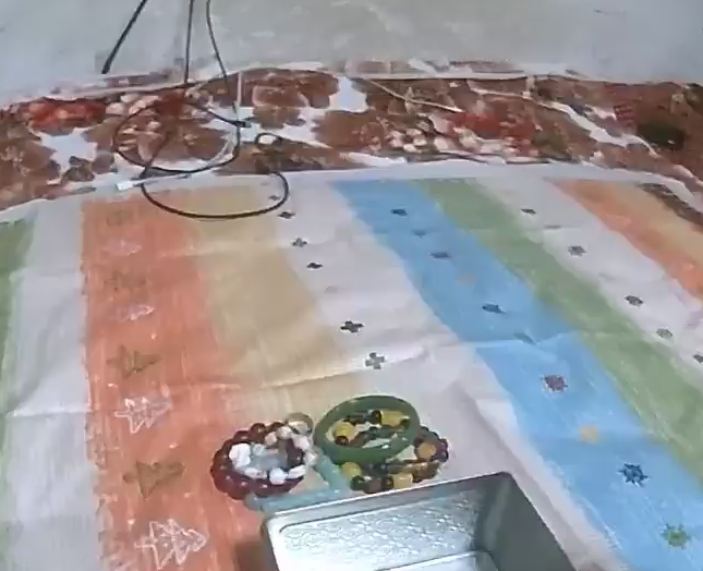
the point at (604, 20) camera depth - 128.8 cm
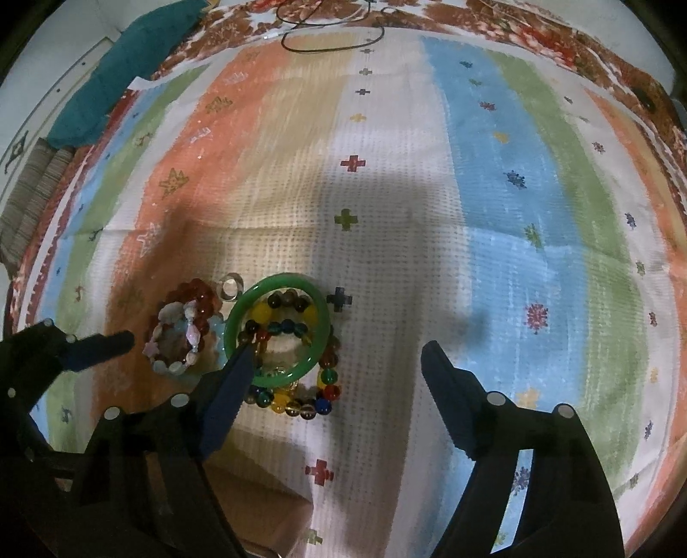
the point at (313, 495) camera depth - 13.1 cm
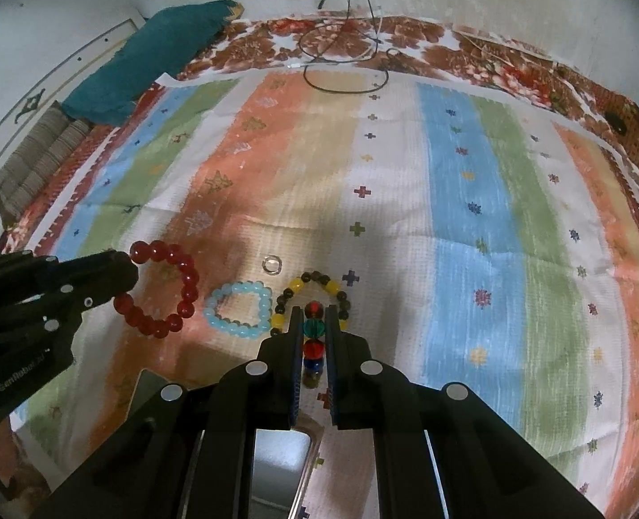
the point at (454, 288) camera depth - 24.8 cm
